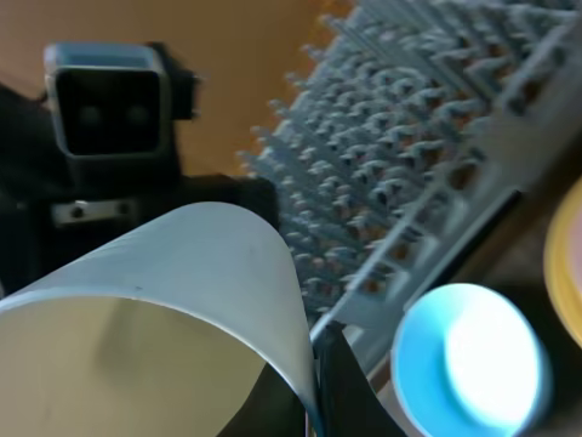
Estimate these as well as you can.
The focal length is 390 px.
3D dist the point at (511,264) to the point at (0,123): 37.3 centimetres
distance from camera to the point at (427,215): 31.8 centimetres
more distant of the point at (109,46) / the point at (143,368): The point at (109,46)
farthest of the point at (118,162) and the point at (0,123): The point at (0,123)
